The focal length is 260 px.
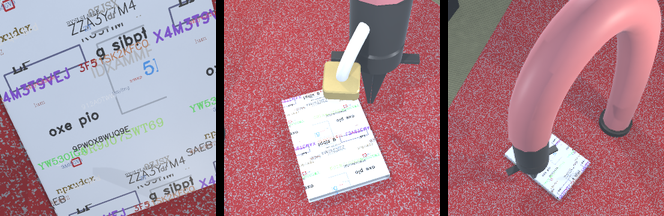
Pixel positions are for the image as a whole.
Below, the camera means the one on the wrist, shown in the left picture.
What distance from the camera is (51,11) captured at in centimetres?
13.1

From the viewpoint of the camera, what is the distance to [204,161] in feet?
0.539

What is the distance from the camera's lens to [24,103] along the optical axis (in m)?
0.140

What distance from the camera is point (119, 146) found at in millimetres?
154

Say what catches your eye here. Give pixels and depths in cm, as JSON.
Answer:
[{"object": "book", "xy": [114, 97], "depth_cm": 14.7}]

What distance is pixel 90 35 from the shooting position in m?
0.137

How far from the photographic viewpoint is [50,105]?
5.62 inches

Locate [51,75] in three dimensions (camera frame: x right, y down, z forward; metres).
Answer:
(-0.030, -0.017, 0.139)

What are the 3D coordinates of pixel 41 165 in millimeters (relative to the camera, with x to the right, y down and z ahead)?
(-39, 33, 150)

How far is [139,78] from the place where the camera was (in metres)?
0.146

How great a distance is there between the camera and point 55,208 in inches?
6.23
